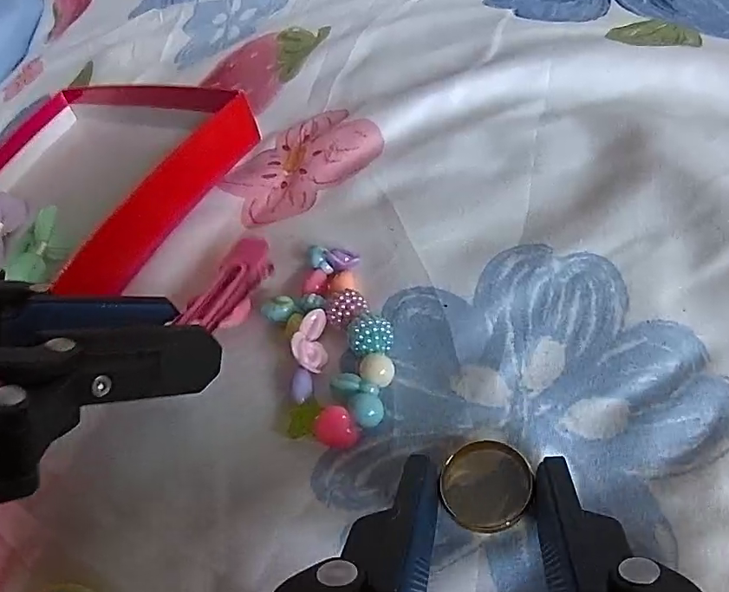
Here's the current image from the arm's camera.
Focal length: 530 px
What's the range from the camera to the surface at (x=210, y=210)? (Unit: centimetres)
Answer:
23.2 cm
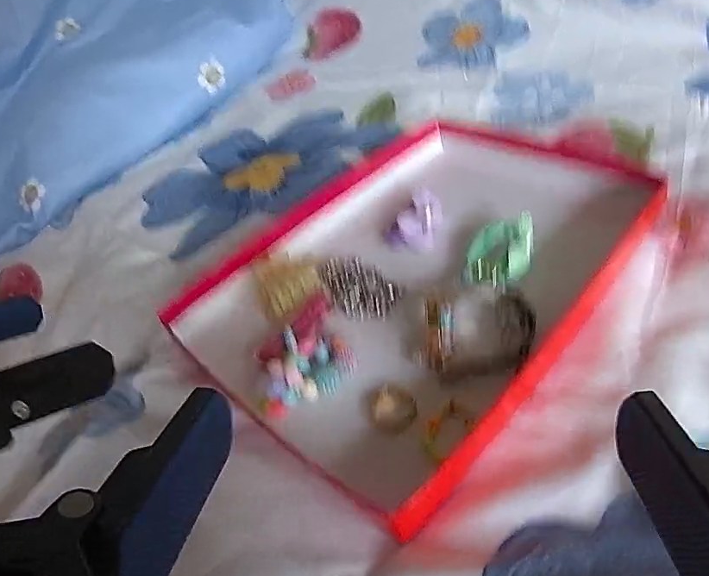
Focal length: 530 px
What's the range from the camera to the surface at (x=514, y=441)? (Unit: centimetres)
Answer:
22.6 cm
